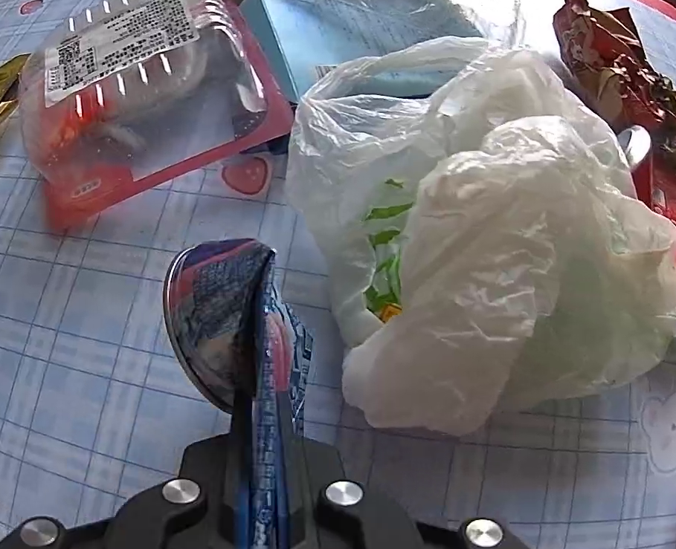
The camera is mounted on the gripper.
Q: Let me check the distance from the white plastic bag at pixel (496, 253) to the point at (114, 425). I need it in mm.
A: 169 mm.
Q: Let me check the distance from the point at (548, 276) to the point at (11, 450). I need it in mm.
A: 234 mm.
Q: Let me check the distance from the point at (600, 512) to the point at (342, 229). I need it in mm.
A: 191 mm.
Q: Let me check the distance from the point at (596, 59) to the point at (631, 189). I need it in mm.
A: 128 mm.
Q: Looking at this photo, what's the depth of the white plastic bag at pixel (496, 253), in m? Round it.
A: 0.13 m.
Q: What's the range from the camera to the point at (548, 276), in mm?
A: 130 mm.
